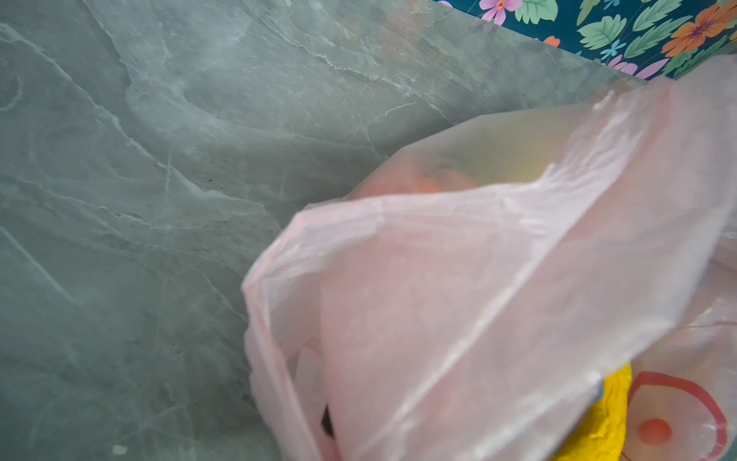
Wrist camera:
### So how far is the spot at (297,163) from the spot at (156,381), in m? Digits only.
0.142

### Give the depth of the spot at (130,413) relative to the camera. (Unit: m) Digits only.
0.119

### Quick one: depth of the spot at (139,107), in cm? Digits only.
16.6

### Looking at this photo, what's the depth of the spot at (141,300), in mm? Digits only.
133

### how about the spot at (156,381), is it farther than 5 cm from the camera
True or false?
true

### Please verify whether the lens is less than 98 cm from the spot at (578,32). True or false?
true

